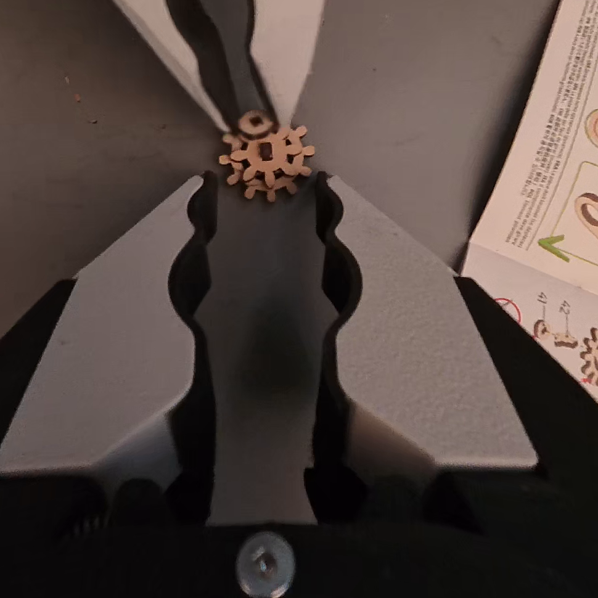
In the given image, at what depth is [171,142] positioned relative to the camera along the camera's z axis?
0.500 ft

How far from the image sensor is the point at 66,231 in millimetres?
150

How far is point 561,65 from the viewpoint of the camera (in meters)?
0.153

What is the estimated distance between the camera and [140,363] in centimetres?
7.8

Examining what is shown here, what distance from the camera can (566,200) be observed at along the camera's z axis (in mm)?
150

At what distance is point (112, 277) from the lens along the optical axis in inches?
3.67

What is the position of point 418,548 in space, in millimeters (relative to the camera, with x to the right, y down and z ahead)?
(12, 25, 57)

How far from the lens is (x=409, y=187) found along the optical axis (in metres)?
0.155

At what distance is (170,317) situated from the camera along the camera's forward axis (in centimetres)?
8.6

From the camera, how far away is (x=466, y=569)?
5.6cm
